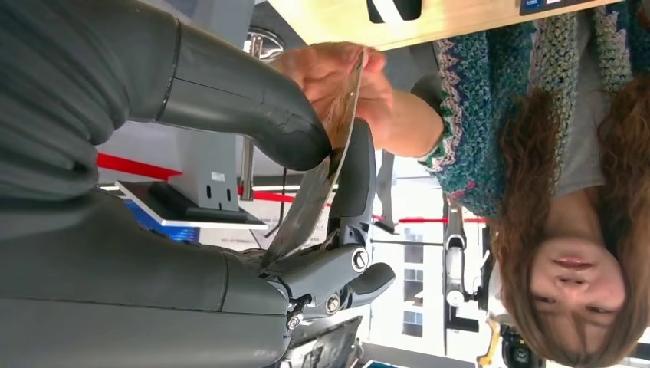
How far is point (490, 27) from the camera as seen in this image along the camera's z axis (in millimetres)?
470

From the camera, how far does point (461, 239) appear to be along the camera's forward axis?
1.84 meters

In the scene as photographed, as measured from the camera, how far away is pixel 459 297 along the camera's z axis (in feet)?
5.80

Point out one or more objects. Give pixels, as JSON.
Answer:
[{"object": "thin card", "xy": [319, 196]}]

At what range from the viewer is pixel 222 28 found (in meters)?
1.33
